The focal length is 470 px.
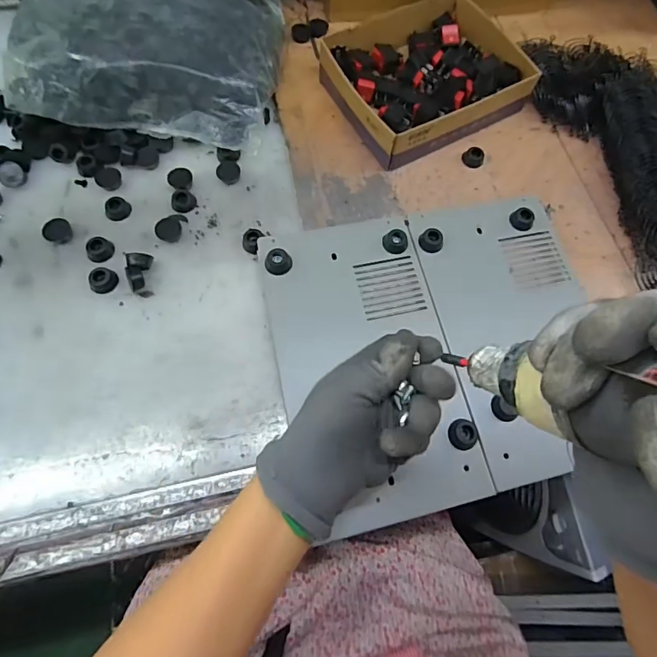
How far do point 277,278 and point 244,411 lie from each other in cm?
12.6

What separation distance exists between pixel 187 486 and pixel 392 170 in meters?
0.372

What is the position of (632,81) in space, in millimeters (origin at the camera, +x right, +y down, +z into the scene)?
(376, -305, 529)

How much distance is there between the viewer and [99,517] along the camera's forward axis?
0.397 metres

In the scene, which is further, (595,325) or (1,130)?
(1,130)

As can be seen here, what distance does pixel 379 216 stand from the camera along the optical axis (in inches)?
19.38

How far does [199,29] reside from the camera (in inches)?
18.46

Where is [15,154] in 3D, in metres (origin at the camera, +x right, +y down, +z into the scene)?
(-0.321, -0.181, 0.484)

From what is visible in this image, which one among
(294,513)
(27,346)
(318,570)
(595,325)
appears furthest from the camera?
(318,570)

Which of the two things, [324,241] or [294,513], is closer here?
[294,513]

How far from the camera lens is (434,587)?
501 mm

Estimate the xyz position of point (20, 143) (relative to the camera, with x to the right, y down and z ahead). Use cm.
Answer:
(-32.5, -19.8, 49.7)

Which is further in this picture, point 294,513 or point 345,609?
point 345,609

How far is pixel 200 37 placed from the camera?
46.4 cm

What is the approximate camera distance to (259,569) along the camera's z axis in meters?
0.296

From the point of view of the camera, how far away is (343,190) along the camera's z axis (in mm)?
496

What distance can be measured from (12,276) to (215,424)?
245 mm

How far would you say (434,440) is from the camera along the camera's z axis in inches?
16.08

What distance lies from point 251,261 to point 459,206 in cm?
22.8

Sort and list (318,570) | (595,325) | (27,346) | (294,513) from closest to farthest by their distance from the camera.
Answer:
(595,325)
(294,513)
(27,346)
(318,570)

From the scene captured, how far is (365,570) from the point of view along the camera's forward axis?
51.2 cm

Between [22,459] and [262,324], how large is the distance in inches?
8.61

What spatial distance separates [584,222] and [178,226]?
44.0cm
